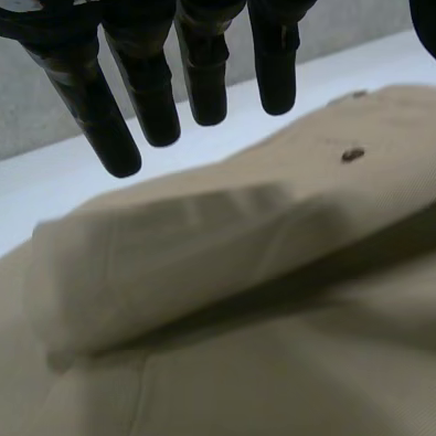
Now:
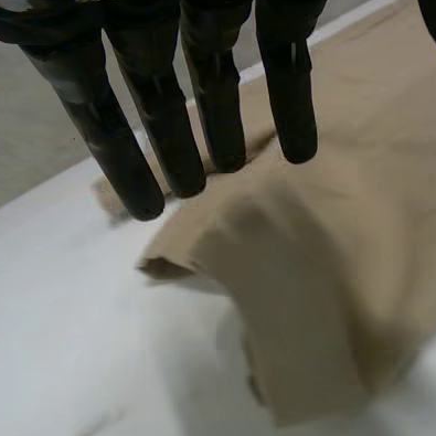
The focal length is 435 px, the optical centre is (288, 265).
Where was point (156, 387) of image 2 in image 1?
out of view
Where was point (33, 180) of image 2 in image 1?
out of view
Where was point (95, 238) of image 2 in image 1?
out of view
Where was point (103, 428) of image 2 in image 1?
out of view
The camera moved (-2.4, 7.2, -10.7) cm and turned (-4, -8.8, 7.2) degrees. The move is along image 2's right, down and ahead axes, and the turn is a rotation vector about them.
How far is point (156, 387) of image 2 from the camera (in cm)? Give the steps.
Match in image 1: out of view, so can't triangulate
Depth ~ 21.6 cm
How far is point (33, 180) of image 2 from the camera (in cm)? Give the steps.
Match in image 1: out of view, so can't triangulate
Depth ~ 65.9 cm
